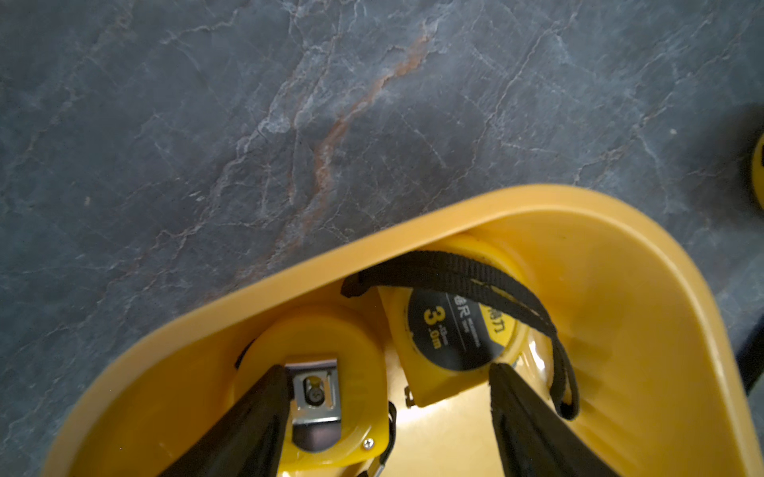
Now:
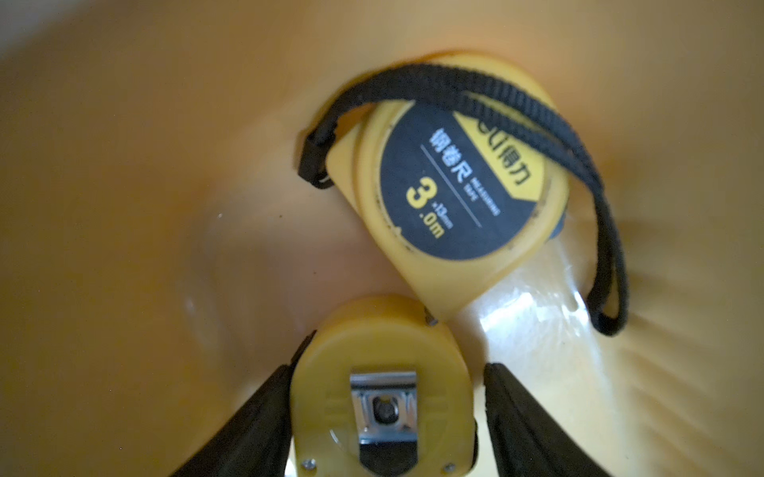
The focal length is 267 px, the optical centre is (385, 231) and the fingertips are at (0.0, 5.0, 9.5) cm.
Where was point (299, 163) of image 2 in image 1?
[342, 288]
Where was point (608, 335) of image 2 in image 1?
[567, 419]
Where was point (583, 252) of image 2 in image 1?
[546, 355]
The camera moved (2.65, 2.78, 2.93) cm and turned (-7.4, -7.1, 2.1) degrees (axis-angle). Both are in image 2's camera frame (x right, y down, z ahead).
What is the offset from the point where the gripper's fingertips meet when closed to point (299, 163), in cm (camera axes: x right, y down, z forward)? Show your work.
Same point in image 1: (342, 288)
Lens distortion: small, but non-square pixels can throw off triangulation
Depth ≈ 9.1 cm
Right of the camera = (x − centre x) × depth ÷ focal length = (299 − 385) × 9.1 ÷ 267 = -2.9 cm
Down from the camera = (y − centre y) × depth ÷ focal length = (163 − 231) × 9.1 ÷ 267 = -2.3 cm
Offset = (right, down, depth) − fingertips = (-2.9, -2.3, 9.1) − (0.0, 5.0, 9.5) = (-2.9, -7.3, -0.4) cm
Between the fingers? no
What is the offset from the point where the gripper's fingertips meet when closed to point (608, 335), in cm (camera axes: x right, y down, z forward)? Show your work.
Same point in image 1: (567, 419)
Lens distortion: small, but non-square pixels can throw off triangulation
Depth ≈ 9.2 cm
Right of the camera ≈ 7.6 cm
Down from the camera ≈ 3.3 cm
Offset = (right, down, depth) − fingertips = (7.6, 3.3, 9.2) − (0.0, 5.0, 9.5) = (7.6, -1.7, -0.3) cm
Between the fingers? no
